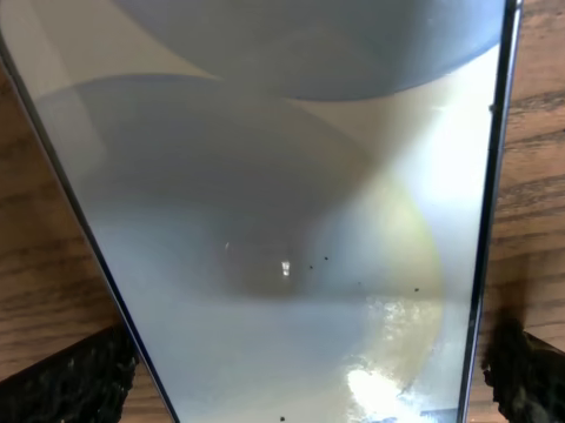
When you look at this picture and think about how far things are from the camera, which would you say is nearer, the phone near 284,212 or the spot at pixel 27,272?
phone near 284,212
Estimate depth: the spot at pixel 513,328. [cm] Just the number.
8.7
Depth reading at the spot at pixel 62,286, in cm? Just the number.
9.3
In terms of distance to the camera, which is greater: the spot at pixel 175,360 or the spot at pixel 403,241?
spot at pixel 175,360
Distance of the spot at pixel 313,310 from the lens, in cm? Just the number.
7.9
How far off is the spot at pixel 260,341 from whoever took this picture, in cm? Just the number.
8.4
